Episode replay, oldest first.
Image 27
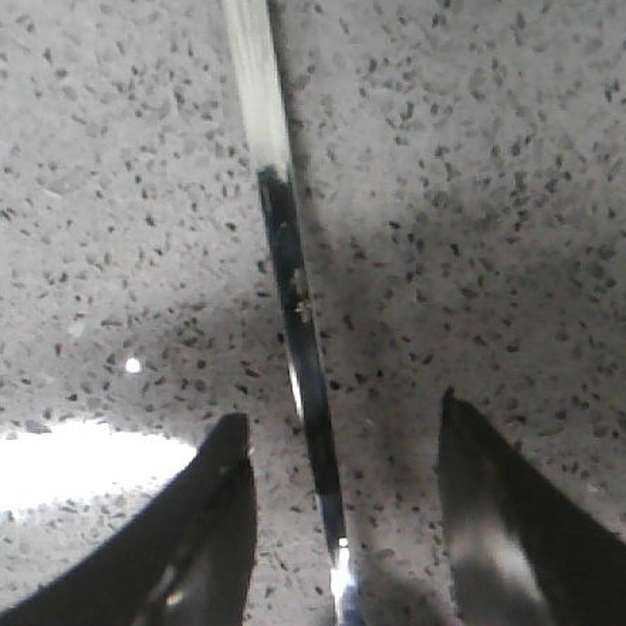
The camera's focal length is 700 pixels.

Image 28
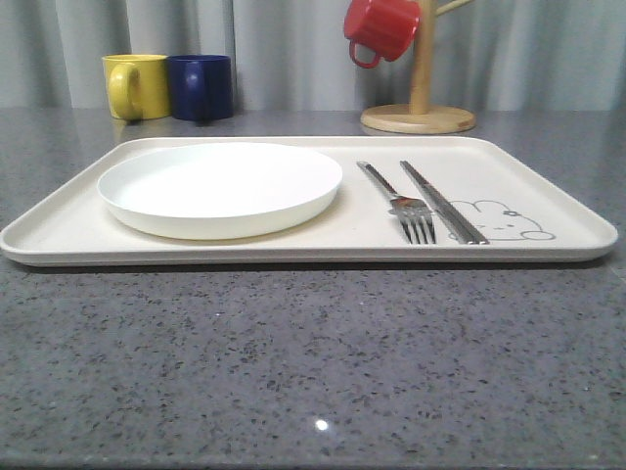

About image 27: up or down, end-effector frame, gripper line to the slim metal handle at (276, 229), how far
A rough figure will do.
up 3 centimetres
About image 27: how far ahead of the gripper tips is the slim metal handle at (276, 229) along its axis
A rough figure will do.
approx. 4 centimetres
